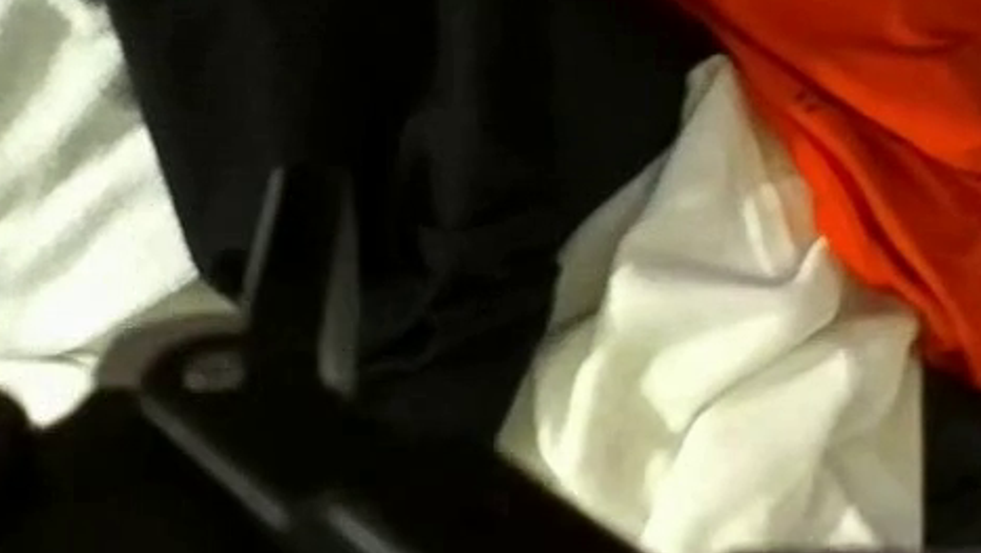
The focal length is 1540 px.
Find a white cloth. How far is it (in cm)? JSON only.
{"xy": [715, 419], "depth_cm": 53.2}
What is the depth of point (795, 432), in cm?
53.3
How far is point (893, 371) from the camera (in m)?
0.56
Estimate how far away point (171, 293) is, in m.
0.53
